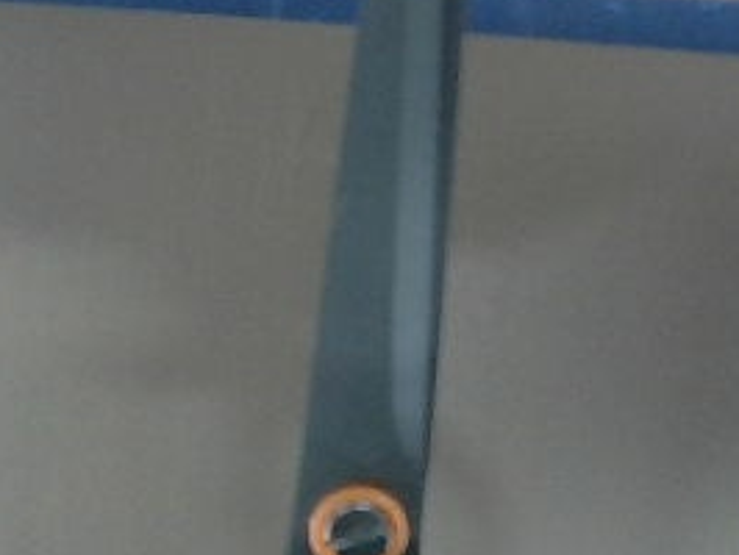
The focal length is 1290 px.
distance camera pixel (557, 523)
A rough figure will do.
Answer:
Approximately 27 centimetres.
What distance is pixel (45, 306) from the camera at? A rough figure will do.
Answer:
Its depth is about 27 centimetres.
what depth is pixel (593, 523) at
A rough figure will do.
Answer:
About 27 centimetres from the camera.
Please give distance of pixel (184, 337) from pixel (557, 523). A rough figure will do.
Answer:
Best guess: 9 centimetres.
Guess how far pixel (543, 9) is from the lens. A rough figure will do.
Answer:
I'd say 26 centimetres.
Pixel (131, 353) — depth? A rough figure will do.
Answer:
Roughly 27 centimetres from the viewpoint.
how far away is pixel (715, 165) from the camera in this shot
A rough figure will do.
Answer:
Its depth is about 26 centimetres.
